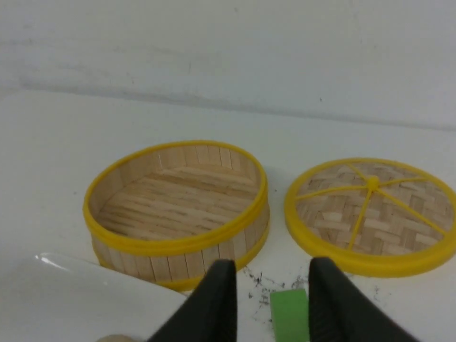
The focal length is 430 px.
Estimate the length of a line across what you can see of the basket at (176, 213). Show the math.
Real size ≈ 20.3 cm
Edges: (92, 240), (267, 190)
Size in the image = √((267 − 92)² + (240 − 190)²) = 182 px
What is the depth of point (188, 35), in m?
0.814
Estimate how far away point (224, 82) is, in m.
0.839
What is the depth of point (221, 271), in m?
0.105
